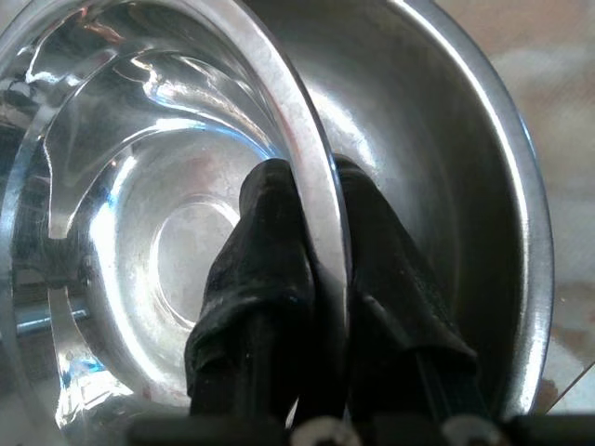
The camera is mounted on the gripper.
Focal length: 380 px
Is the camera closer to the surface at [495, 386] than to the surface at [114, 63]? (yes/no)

Yes.

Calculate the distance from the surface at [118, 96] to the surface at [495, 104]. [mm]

Approximately 108 mm.

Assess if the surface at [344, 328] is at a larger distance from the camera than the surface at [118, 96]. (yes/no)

No.

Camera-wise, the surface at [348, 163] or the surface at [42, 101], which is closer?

The surface at [348, 163].

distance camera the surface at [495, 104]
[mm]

Approximately 72 mm.

